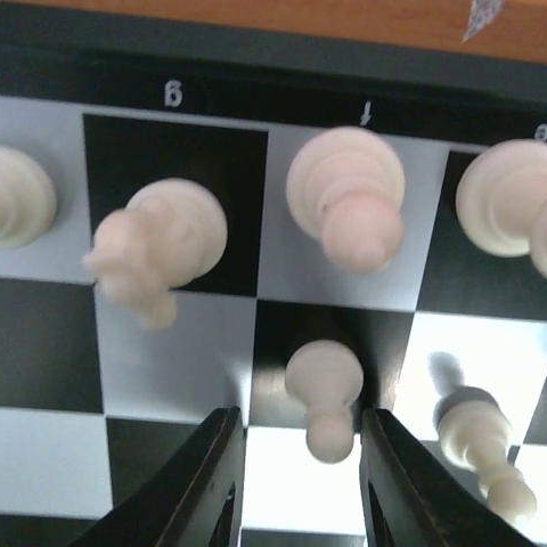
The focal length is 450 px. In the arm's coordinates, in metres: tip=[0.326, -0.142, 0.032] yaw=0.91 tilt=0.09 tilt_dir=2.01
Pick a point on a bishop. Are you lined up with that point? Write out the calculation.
Bishop: at (348, 188)
Spot straight below the gripper: (302, 424)
Gap right in the picture ≈ 0.004 m
Gap up in the picture ≈ 0.056 m
Picture right, in the arm's axes = (cos(yaw), sin(yaw)) = (cos(0.91), sin(0.91)) = (0.614, 0.790)
Picture up, in the arm's axes = (-sin(yaw), cos(yaw)) = (-0.790, 0.614)
Move = gap right × picture right + gap up × picture up = 0.004 × (0.614, 0.790) + 0.056 × (-0.790, 0.614) = (-0.042, 0.038) m
Target = tip + move = (0.326, -0.142) + (-0.042, 0.038) = (0.284, -0.104) m
Length of the move = √((-0.042)² + 0.038²) = 0.057 m
Lined up (within 0.02 m)? 0.057 ≥ 0.02, so no
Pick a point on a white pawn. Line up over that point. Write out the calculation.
White pawn: at (325, 382)
Spot straight below the gripper: (302, 424)
Gap right in the picture ≈ 0.003 m
Gap up in the picture ≈ 0.017 m
Picture right, in the arm's axes = (cos(yaw), sin(yaw)) = (cos(0.91), sin(0.91)) = (0.614, 0.790)
Picture up, in the arm's axes = (-sin(yaw), cos(yaw)) = (-0.790, 0.614)
Move = gap right × picture right + gap up × picture up = 0.003 × (0.614, 0.790) + 0.017 × (-0.790, 0.614) = (-0.012, 0.013) m
Target = tip + move = (0.326, -0.142) + (-0.012, 0.013) = (0.314, -0.129) m
Length of the move = √((-0.012)² + 0.013²) = 0.018 m
Lined up before the move (within 0.02 m)? 0.018 < 0.02, so yes
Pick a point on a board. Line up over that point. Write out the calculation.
Board: at (19, 342)
Spot straight below the gripper: (302, 424)
Gap right in the picture ≈ -0.059 m
Gap up in the picture ≈ 0.022 m
Picture right, in the arm's axes = (cos(yaw), sin(yaw)) = (cos(0.91), sin(0.91)) = (0.614, 0.790)
Picture up, in the arm's axes = (-sin(yaw), cos(yaw)) = (-0.790, 0.614)
Move = gap right × picture right + gap up × picture up = -0.059 × (0.614, 0.790) + 0.022 × (-0.790, 0.614) = (-0.054, -0.033) m
Target = tip + move = (0.326, -0.142) + (-0.054, -0.033) = (0.272, -0.175) m
Length of the move = √((-0.054)² + (-0.033)²) = 0.063 m
Lined up before the move (within 0.02 m)? 0.063 ≥ 0.02, so no
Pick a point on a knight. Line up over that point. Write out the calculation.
Knight: at (162, 239)
Spot straight below the gripper: (302, 424)
Gap right in the picture ≈ -0.021 m
Gap up in the picture ≈ 0.048 m
Picture right, in the arm's axes = (cos(yaw), sin(yaw)) = (cos(0.91), sin(0.91)) = (0.614, 0.790)
Picture up, in the arm's axes = (-sin(yaw), cos(yaw)) = (-0.790, 0.614)
Move = gap right × picture right + gap up × picture up = -0.021 × (0.614, 0.790) + 0.048 × (-0.790, 0.614) = (-0.051, 0.013) m
Target = tip + move = (0.326, -0.142) + (-0.051, 0.013) = (0.275, -0.129) m
Length of the move = √((-0.051)² + 0.013²) = 0.053 m
Lined up before the move (within 0.02 m)? 0.053 ≥ 0.02, so no
